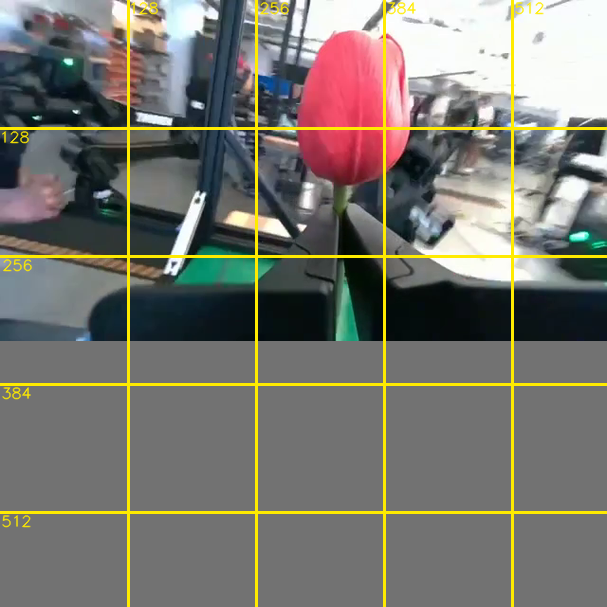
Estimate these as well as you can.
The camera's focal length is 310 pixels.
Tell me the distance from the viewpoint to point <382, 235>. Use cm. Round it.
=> 8 centimetres.
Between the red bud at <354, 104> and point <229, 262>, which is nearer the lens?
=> The red bud at <354, 104>.
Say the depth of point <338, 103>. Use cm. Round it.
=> 9 centimetres.
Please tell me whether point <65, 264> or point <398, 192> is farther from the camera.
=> Point <65, 264>.
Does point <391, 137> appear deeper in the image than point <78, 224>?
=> No.
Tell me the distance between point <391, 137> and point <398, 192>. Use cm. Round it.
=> 34 centimetres.
